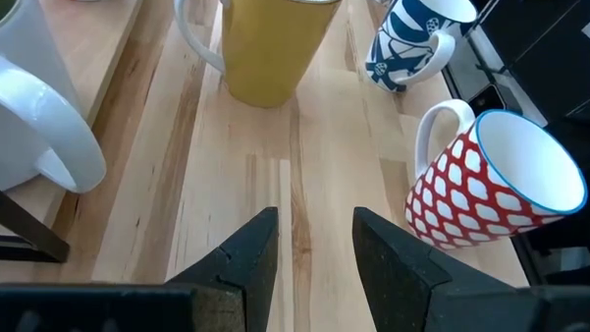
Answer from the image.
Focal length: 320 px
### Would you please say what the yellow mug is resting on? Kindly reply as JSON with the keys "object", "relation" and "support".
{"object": "yellow mug", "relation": "on", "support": "wooden surface"}

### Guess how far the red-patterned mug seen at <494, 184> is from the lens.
Roughly 7.9 in.

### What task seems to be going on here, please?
Apparently picking up or arranging mugs.

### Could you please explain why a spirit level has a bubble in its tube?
The bubble rises to the highest point of the liquid, so it sits in the centre when the surface is level.

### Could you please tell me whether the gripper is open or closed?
It is open.

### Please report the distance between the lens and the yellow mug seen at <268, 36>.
Roughly 9.5 in.

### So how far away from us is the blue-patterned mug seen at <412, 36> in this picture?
Roughly 12.7 in.

